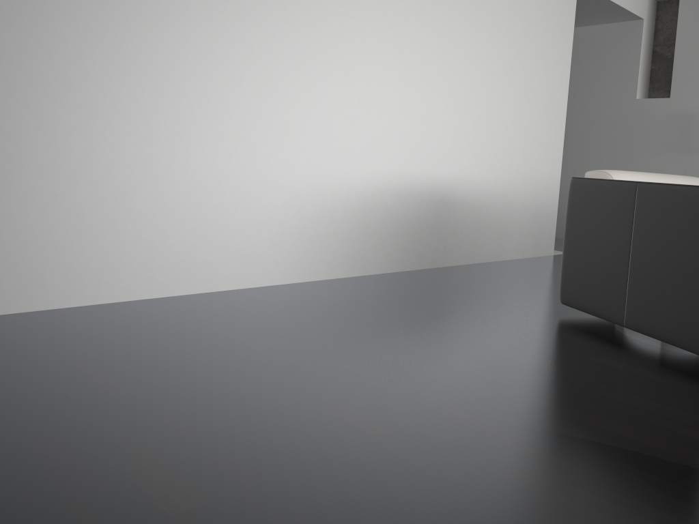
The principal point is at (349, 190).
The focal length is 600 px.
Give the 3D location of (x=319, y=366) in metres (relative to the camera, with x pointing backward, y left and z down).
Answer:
(-1.90, 0.09, 0.56)

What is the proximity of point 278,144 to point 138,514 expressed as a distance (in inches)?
82.1

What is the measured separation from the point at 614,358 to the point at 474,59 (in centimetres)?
237

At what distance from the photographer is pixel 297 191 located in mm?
3104

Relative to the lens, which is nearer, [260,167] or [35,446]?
[35,446]

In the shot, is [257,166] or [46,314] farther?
[257,166]

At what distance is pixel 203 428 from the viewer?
142 centimetres

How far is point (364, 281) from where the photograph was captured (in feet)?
10.9

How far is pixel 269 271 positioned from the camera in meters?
3.02

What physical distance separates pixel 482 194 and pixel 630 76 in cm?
279

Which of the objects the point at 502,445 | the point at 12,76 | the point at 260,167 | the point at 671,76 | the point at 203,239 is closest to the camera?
the point at 502,445

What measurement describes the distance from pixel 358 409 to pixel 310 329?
2.42ft

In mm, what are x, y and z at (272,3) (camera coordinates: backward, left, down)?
(-2897, 373, -901)

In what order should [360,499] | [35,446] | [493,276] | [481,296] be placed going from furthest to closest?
[493,276] > [481,296] > [35,446] > [360,499]

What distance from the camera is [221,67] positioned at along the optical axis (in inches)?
108

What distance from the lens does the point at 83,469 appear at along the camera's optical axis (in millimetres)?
1203

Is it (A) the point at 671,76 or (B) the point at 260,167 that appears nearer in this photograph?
(B) the point at 260,167

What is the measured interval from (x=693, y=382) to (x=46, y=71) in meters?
2.53

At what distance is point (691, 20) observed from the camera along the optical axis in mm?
5597

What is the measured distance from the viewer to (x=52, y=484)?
1.14m

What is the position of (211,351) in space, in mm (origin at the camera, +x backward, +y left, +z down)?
(-1965, 450, 529)

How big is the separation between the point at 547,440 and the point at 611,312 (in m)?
1.25

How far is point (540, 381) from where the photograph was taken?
192 centimetres
